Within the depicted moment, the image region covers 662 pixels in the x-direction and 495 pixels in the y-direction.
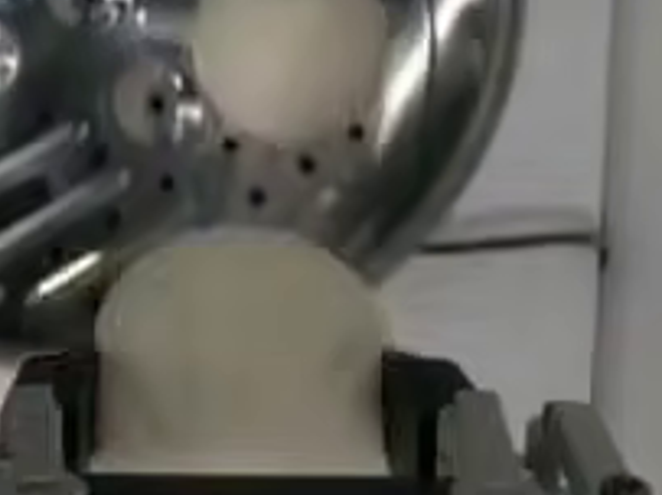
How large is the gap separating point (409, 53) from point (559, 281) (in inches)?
8.92

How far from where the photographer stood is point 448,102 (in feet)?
1.256

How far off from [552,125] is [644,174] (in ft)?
0.182

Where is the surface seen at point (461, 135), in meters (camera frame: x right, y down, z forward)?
(0.043, -0.039, 0.366)

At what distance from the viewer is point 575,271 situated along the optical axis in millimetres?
607

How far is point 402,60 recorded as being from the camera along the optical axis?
418 millimetres

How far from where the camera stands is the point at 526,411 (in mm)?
584

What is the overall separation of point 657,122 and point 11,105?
0.371 m

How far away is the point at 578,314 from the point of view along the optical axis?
60.4cm

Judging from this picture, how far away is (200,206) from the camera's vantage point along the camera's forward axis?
0.403 m

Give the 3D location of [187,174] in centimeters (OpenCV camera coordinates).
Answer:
(-5.5, -2.8, 40.3)

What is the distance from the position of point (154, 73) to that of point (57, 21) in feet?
0.141

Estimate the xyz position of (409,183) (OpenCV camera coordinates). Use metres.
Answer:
(0.026, -0.023, 0.376)

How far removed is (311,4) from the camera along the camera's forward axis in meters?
0.379

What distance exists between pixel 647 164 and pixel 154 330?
43.6 centimetres

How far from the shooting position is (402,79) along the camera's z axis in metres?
0.415

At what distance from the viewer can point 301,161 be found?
420mm

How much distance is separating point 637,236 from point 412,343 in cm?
13.9
